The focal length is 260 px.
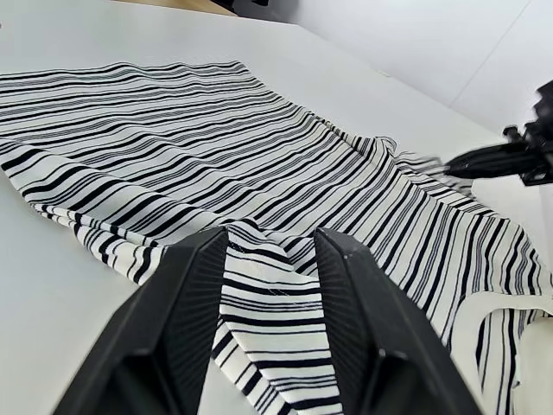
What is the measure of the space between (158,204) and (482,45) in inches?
39.64

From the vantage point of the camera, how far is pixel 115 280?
0.134 m

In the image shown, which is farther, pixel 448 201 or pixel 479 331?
pixel 448 201

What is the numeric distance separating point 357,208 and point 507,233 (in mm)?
176

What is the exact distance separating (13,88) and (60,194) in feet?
0.462

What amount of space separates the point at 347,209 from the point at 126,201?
0.174m

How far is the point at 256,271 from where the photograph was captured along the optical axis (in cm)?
15.1

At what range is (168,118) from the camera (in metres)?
0.255

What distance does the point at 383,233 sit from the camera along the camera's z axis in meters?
0.230

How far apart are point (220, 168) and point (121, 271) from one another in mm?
119

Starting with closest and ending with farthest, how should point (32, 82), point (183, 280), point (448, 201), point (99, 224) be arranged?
point (183, 280), point (99, 224), point (32, 82), point (448, 201)

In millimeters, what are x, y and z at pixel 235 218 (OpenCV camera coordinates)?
(-31, -3, 183)

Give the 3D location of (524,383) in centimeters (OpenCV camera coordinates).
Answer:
(15.9, 10.5, 16.7)

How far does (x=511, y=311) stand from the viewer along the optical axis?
8.17 inches

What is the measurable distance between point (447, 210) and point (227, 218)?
0.245 m

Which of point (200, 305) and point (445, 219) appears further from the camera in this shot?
point (445, 219)

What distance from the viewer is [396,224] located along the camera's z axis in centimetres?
24.6

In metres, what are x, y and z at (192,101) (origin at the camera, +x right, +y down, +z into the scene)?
(-0.098, -0.136, 0.293)

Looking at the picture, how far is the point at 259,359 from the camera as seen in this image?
0.124 meters

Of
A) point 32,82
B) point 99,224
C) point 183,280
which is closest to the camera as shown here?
point 183,280

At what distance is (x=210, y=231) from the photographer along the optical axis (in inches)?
3.53

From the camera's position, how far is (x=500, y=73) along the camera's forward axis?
736 mm

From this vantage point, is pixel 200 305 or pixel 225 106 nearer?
pixel 200 305
